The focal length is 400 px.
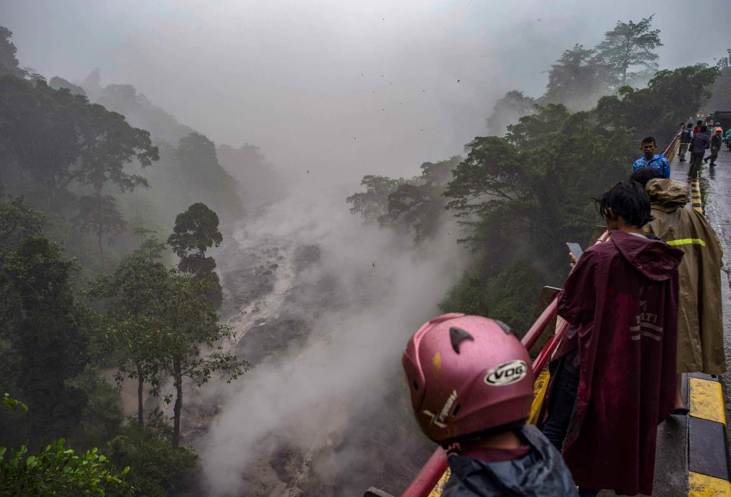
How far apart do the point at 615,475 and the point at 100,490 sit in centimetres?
555

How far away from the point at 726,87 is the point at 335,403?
60.1 metres

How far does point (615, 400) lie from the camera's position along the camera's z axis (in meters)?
2.09

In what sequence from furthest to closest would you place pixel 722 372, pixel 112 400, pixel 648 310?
pixel 112 400 → pixel 722 372 → pixel 648 310

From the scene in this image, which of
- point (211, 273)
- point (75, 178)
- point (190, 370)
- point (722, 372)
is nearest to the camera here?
point (722, 372)

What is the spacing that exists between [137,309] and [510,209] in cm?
1790

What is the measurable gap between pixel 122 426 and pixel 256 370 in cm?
790

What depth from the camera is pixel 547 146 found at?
20453 mm

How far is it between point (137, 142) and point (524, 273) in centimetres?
3039

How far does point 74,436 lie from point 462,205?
68.0ft

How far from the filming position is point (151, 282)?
16.5 meters

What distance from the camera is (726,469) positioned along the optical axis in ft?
9.96

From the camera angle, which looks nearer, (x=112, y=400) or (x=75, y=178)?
(x=112, y=400)

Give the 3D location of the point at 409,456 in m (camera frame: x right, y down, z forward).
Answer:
(2.02, 9.52, 18.38)

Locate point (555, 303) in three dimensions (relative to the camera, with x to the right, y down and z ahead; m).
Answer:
(1.46, 0.42, 3.08)

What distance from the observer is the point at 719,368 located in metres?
2.92

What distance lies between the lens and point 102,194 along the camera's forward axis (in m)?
40.2

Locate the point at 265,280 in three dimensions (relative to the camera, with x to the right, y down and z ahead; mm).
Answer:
(-8836, 2837, 35719)

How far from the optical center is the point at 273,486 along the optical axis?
17141 mm

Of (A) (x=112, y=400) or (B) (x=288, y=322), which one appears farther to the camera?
(B) (x=288, y=322)

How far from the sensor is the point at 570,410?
236cm

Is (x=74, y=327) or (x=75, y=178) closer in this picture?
(x=74, y=327)

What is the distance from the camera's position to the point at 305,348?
27516mm
